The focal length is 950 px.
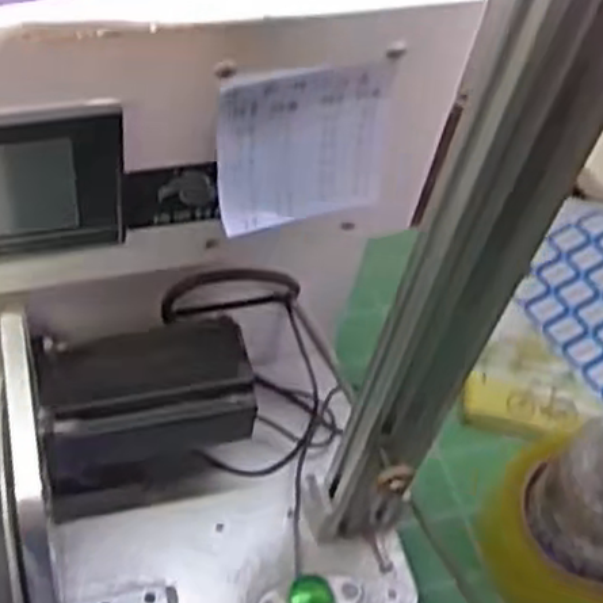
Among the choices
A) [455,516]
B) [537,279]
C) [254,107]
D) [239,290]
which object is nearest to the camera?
[254,107]

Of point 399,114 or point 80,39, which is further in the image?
point 399,114

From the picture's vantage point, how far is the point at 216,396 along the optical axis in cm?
51.1

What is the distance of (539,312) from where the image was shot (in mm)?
697

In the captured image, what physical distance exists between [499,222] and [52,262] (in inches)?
8.06

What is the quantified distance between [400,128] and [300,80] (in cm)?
5.4

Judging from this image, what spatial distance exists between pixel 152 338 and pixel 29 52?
0.209 meters

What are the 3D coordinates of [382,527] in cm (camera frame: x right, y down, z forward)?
(4.6, 13.2, 58.6)

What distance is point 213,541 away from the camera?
0.569 m

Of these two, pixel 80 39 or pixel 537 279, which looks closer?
pixel 80 39

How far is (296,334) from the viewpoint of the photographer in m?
0.604

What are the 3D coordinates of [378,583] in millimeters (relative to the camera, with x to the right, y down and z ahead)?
(42, 157, 562)

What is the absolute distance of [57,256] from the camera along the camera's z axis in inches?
16.87

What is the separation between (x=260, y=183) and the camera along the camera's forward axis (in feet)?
1.329

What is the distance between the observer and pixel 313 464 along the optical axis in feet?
1.928

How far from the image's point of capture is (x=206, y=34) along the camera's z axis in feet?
1.122

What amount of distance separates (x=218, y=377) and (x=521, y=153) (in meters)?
0.248

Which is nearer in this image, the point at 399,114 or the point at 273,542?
the point at 399,114

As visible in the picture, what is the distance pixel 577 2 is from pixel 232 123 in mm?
162

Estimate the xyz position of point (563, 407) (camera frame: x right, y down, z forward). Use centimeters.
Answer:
(16.9, 6.7, 65.3)

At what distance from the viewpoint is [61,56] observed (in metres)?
0.329

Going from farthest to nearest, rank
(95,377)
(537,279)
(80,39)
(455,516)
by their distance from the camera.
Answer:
(537,279)
(455,516)
(95,377)
(80,39)

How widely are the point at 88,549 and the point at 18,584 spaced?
0.179 m
